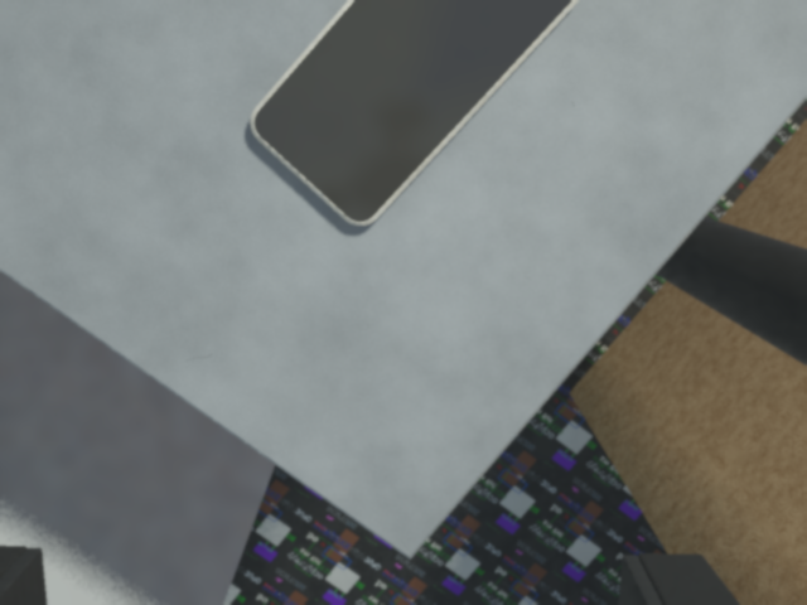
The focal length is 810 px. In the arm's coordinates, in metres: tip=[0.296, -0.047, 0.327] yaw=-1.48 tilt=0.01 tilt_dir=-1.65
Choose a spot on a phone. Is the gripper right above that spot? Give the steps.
Phone: at (392, 91)
Going straight down, the gripper lands at: (382, 261)
Error right in the picture ≈ 0.004 m
Error up in the picture ≈ 0.078 m
Picture right, in the arm's axes = (cos(yaw), sin(yaw)) = (cos(-1.48), sin(-1.48)) = (0.091, -0.996)
Picture up, in the arm's axes = (-sin(yaw), cos(yaw)) = (0.996, 0.091)
Move = error right × picture right + error up × picture up = 0.004 × (0.091, -0.996) + 0.078 × (0.996, 0.091) = (0.078, 0.003) m
Target = tip + move = (0.296, -0.047) + (0.078, 0.003) = (0.374, -0.044) m
Distance to move = √(0.078² + 0.003²) = 0.078 m
Lined up (within 0.02 m)? 0.078 ≥ 0.02, so no
